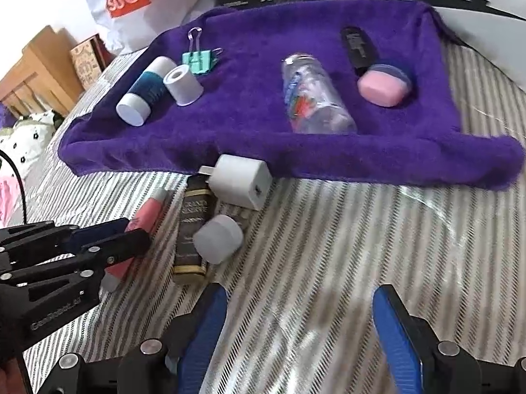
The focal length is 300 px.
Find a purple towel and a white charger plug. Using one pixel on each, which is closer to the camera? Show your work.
Purple towel: at (413, 143), depth ≈ 14.2 cm
White charger plug: at (239, 180), depth ≈ 17.1 cm
Depths: 14.2 < 17.1
Closer: purple towel
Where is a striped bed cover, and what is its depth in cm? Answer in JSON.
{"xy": [306, 387], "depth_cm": 13.1}
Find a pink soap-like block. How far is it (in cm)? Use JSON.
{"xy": [381, 89], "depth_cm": 19.2}
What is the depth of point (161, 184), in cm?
22.2
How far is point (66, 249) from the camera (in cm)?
15.5
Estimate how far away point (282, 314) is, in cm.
15.3
